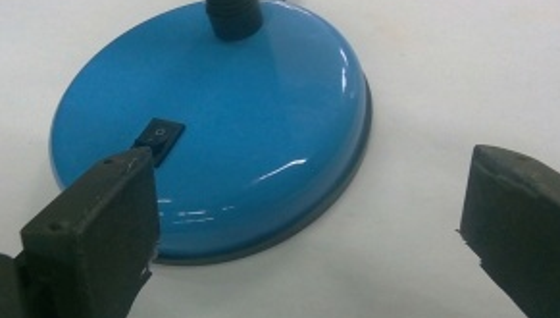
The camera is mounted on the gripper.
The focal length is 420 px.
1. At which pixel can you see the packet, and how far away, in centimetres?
There isn't a packet in this view.
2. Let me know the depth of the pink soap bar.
I don't see any pink soap bar in this image.
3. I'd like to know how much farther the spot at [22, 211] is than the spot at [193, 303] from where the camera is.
Approximately 3.6 centimetres.
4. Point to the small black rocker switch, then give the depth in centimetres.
[160, 137], 15.8 centimetres
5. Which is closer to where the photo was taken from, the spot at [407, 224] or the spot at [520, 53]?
Closer: the spot at [407, 224]
